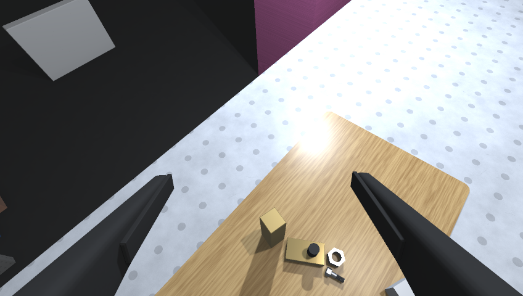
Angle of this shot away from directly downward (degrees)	34
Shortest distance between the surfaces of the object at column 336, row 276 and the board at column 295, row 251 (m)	0.006
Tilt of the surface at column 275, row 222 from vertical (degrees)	90
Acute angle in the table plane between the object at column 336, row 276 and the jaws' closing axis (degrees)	30
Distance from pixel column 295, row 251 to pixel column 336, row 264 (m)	0.069
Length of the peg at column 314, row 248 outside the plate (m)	0.024
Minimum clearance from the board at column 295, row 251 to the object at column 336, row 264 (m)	0.005
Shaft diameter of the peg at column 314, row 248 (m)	0.018
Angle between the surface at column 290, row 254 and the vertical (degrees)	90
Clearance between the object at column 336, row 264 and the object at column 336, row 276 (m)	0.006
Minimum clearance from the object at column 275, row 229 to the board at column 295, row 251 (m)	0.005
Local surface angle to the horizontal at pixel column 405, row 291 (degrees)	0
